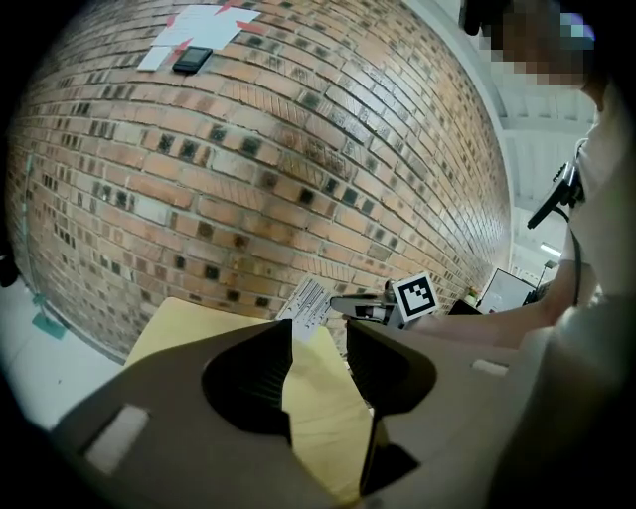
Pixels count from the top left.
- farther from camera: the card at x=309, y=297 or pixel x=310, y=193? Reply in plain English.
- Pixel x=310, y=193 is deeper.
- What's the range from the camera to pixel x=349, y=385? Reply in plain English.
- Somewhere near 15.5 inches.
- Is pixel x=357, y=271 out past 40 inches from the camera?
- nope
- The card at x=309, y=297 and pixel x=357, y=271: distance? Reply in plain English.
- Somewhere around 11.6 inches.
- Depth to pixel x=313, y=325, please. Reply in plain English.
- That's 12.0 inches.
